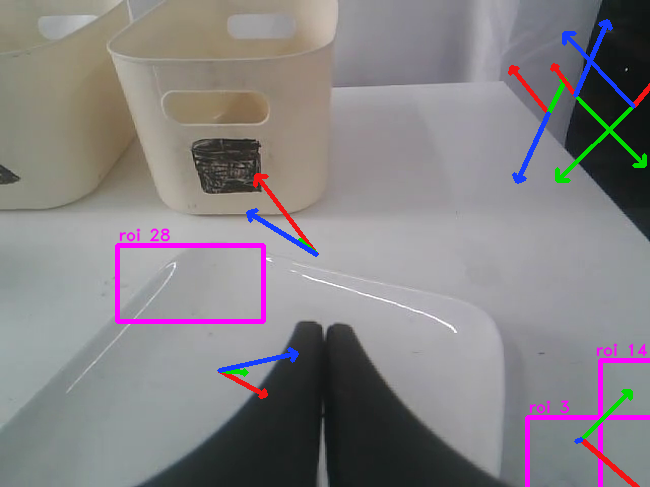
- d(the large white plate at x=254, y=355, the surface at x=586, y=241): 28.5 cm
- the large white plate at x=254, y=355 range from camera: 32.7 cm
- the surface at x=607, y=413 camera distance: 28.2 cm
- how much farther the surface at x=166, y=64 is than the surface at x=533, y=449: 9.9 cm
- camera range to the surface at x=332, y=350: 9.9 cm
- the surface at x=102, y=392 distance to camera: 31.0 cm
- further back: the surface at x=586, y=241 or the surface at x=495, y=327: The surface at x=586, y=241
